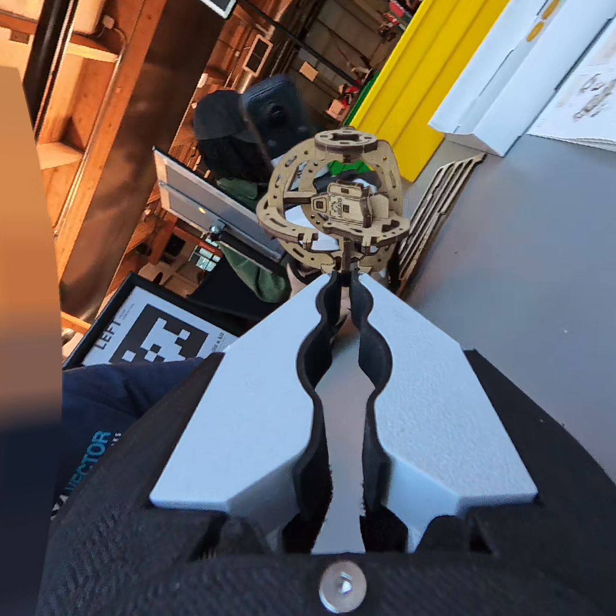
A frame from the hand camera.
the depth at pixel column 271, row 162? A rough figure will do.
32 centimeters
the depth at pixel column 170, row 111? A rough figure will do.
495 centimeters
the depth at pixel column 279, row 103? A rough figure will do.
30 centimeters
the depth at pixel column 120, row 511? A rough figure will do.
7 centimeters
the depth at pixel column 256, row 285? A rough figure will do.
117 centimeters
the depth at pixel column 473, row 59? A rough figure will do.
43 centimeters
